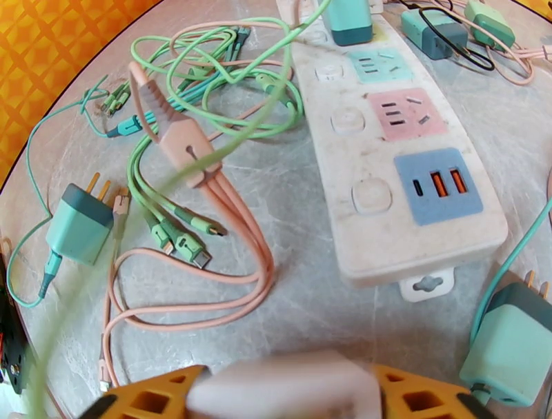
[request] From where this photo was taken, how far away is the pale block at pixel 283,383, in centimeters?
[reply] 6.2
[request] Estimate the camera's range to the teal plug at pixel 348,16. Answer in centimeters.
[reply] 13.2
[request] camera to point 152,106 distance pls
Answer in centimeters.
[reply] 7.9
[request] How far is point 79,134 from me, looking through this camera, in centimeters?
[reply] 25.2
